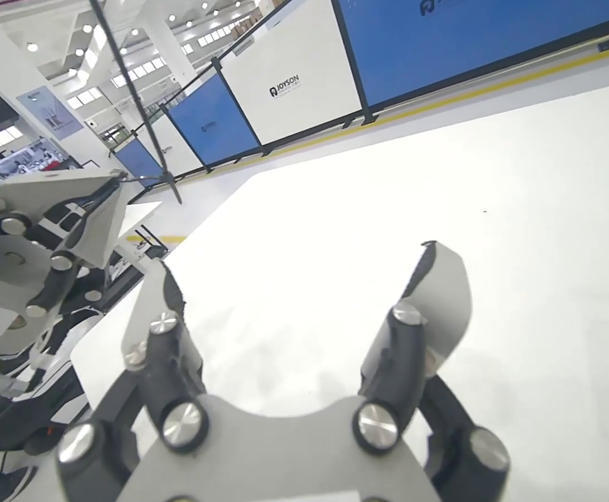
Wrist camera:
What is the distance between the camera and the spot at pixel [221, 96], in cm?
288.0

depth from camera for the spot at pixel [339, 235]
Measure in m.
0.342

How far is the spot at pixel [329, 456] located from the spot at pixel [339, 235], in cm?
29.9

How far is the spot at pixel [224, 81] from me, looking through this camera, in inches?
106.9

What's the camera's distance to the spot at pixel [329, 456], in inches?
2.0

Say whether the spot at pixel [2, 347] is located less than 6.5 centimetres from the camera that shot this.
Nope.

